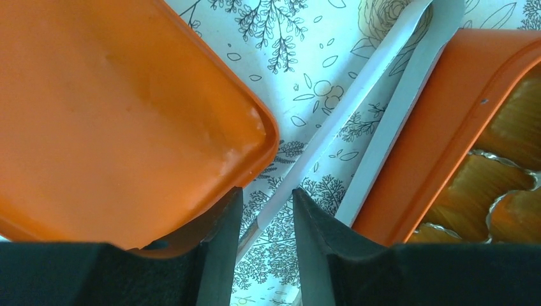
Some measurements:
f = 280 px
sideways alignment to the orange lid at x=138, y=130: left 7.4 centimeters
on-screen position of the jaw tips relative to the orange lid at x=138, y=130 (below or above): below
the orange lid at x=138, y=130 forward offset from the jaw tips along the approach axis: 3.0 centimeters
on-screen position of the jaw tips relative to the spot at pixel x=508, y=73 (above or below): below
